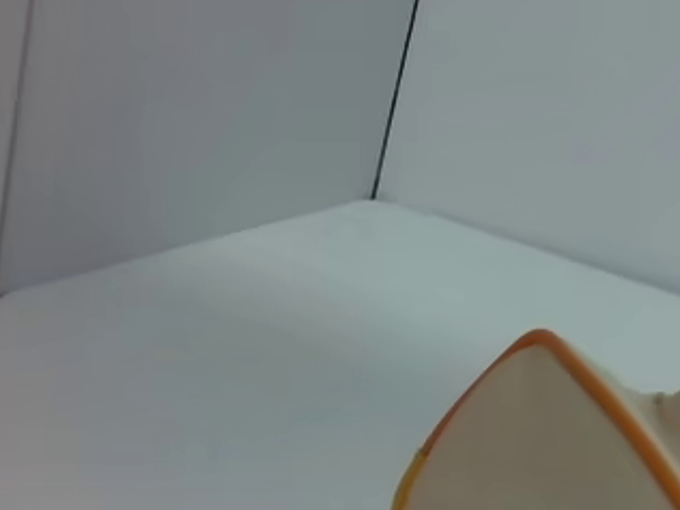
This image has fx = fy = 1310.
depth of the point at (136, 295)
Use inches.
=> approximately 26.7 in
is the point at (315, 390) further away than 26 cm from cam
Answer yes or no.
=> yes
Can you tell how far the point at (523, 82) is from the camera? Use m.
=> approximately 0.926 m
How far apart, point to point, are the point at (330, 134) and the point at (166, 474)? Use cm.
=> approximately 43.3 cm
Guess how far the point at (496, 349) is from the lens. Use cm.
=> approximately 71.2 cm
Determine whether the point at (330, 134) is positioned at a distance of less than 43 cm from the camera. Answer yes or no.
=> no
